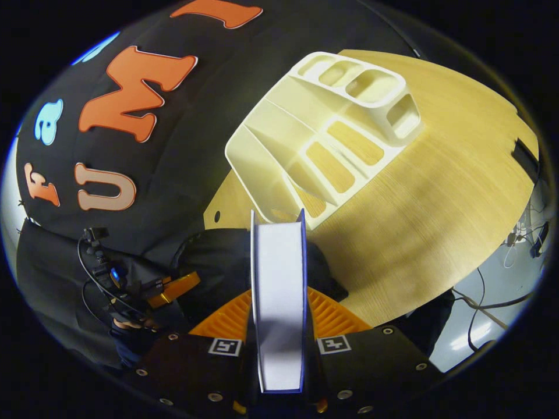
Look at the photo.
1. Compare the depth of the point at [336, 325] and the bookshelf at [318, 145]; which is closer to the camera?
The point at [336, 325].
